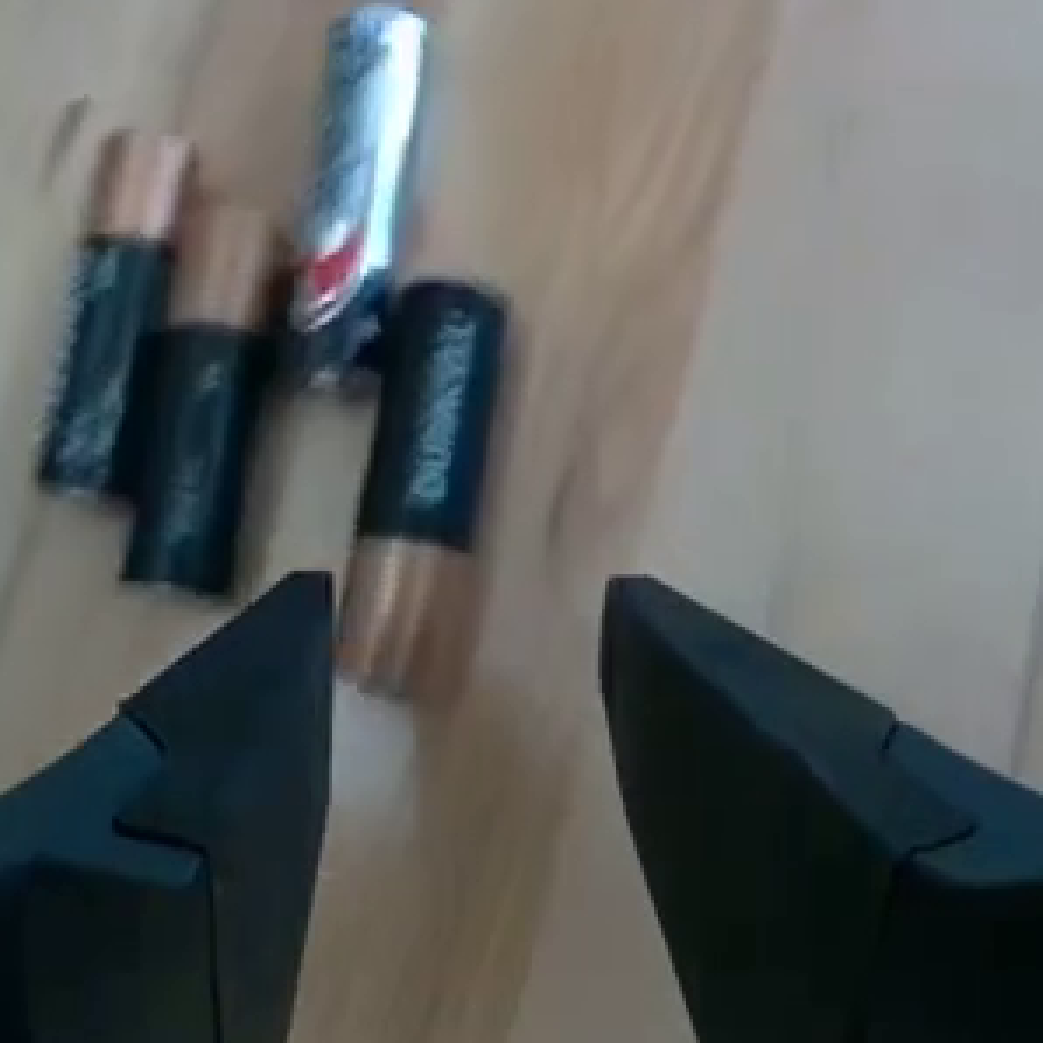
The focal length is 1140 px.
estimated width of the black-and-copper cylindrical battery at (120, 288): 1.3 cm.
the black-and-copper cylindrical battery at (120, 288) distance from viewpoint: 14.4 cm.
